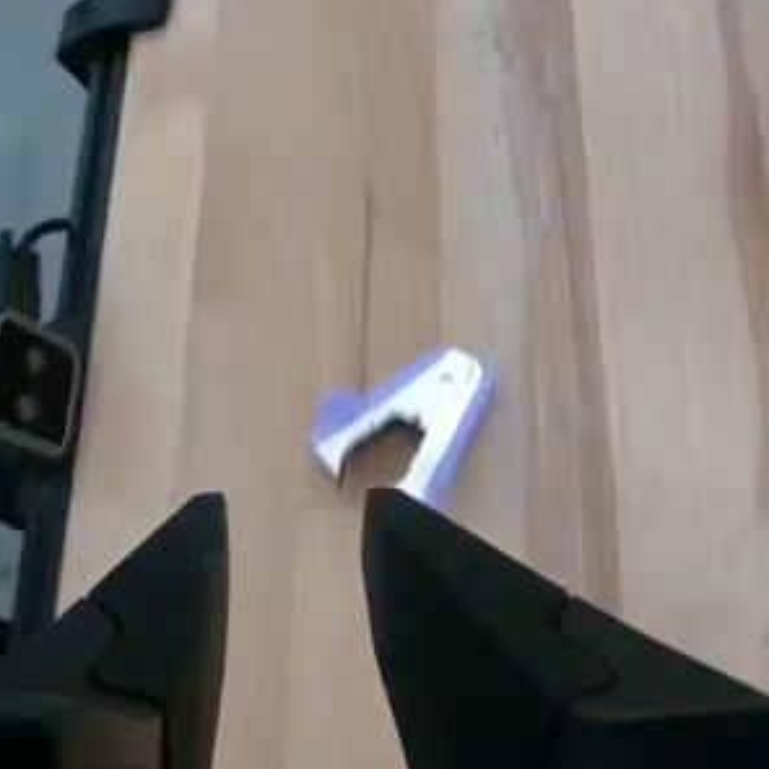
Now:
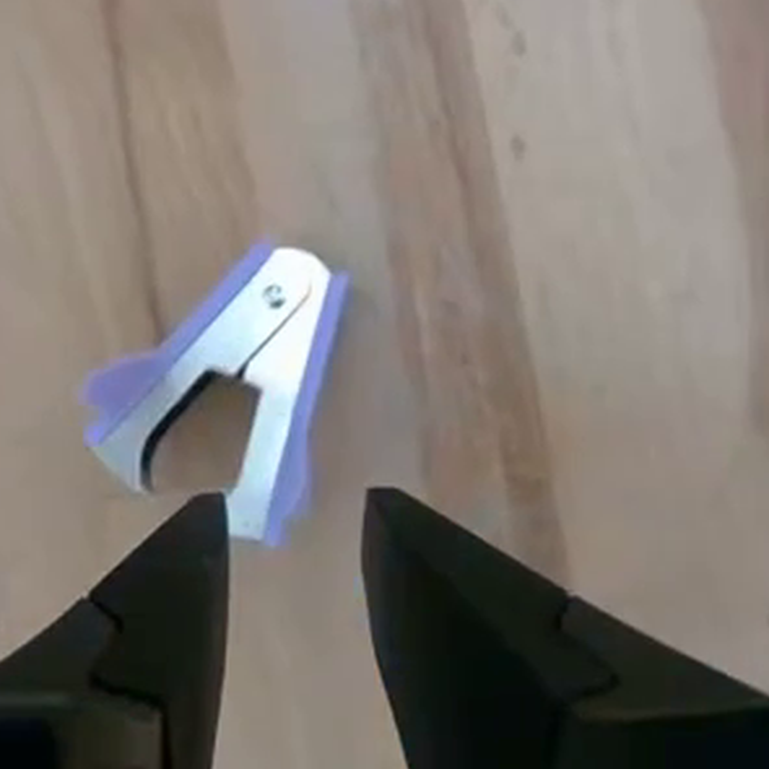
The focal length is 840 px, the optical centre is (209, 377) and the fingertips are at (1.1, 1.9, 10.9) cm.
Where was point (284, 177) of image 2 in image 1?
[462, 312]
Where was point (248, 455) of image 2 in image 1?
[408, 474]
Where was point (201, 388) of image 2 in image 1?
[389, 417]
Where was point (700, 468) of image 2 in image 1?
[719, 537]
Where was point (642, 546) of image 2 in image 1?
[675, 581]
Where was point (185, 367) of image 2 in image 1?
[379, 408]
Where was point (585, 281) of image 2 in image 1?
[651, 409]
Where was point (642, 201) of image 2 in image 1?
[693, 363]
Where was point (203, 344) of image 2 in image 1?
[394, 397]
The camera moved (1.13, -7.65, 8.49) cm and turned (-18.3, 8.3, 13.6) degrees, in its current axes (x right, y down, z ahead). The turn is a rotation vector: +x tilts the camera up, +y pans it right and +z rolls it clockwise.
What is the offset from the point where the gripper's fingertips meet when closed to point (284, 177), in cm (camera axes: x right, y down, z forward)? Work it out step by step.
In image 1: (462, 312)
Lens distortion: small
With the camera's turn undone = (462, 312) rotated by (18.3, -8.3, -13.6) degrees = (294, -15)
Shift in y = -15 - 177 = -192 px
Pixels from centre = -15 - 377 = -392 px
Depth = (focal length * move down - pixels from centre * move ahead) / shift = (840 * (-7.65) - (-392) * 8.49) / (-192) = (-6426 - (-3328.08)) / (-192) = -3097.92 / (-192) = 16.1 cm
Right of the camera = (x - centre x) * depth / focal length = (284 - 209) * 16.1 / 840 = 1.4 cm
Down from the camera = (y - centre y) * depth / focal length = (177 - 377) * 16.1 / 840 = -3.8 cm
From the fingertips = (right, down, depth) - fingertips = (1.4, -3.8, 16.1) - (1.1, 1.9, 10.9) = (0.3, -5.7, 5.2) cm
Is that point where the fingertips would close? no
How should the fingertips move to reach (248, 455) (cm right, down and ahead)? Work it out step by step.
In image 1: (408, 474)
Lens distortion: small
With the camera's turn undone = (408, 474) rotated by (18.3, -8.3, -13.6) degrees = (271, 170)
Shift in y = 170 - 455 = -285 px
Pixels from centre = 170 - 377 = -207 px
Depth = (focal length * move down - pixels from centre * move ahead) / shift = (840 * (-7.65) - (-207) * 8.49) / (-285) = (-6426 - (-1757.43)) / (-285) = -4668.57 / (-285) = 16.4 cm
Right of the camera = (x - centre x) * depth / focal length = (248 - 209) * 16.4 / 840 = 0.8 cm
Down from the camera = (y - centre y) * depth / focal length = (455 - 377) * 16.4 / 840 = 1.5 cm
From the fingertips = (right, down, depth) - fingertips = (0.8, 1.5, 16.4) - (1.1, 1.9, 10.9) = (-0.3, -0.4, 5.5) cm
Is that point where the fingertips would close? no
